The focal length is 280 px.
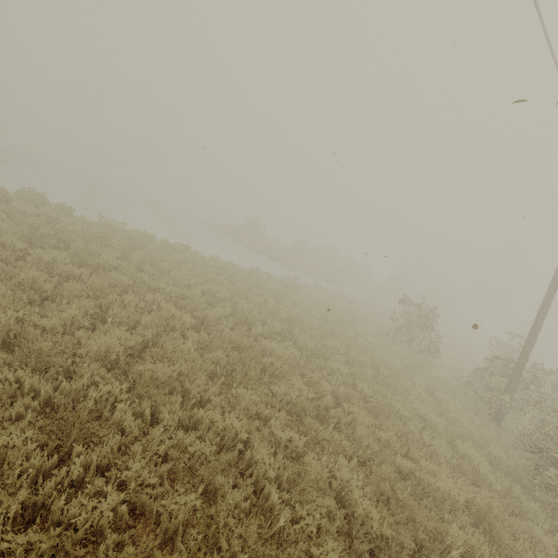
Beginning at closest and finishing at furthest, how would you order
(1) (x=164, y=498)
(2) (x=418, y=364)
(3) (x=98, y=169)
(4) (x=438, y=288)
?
1. (1) (x=164, y=498)
2. (2) (x=418, y=364)
3. (3) (x=98, y=169)
4. (4) (x=438, y=288)

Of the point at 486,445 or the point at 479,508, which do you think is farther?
the point at 486,445

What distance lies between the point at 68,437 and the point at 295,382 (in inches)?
170

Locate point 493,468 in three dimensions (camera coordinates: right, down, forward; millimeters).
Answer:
(5844, 5156, 7586)

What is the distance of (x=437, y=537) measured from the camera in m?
4.48

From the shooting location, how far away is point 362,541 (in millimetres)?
4266

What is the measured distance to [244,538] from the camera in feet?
11.9

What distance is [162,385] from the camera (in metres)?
4.66

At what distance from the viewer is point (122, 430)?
420cm

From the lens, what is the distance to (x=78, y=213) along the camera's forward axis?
47.0 feet

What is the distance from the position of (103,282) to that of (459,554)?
347 inches

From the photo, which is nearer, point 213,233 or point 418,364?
point 418,364

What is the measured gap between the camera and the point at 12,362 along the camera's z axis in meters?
4.08

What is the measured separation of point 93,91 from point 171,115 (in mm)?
15524

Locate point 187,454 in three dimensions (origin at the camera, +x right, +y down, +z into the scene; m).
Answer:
(-1.34, 2.58, 4.10)

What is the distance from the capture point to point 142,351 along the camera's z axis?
6188 millimetres

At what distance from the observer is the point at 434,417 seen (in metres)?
7.86

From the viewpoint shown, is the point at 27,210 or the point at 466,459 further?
the point at 27,210

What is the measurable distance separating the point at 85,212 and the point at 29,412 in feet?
47.4

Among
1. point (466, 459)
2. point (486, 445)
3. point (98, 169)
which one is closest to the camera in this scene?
point (466, 459)

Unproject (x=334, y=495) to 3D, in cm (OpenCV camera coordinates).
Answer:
(89, 349, 449)

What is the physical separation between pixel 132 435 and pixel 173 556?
1.55m
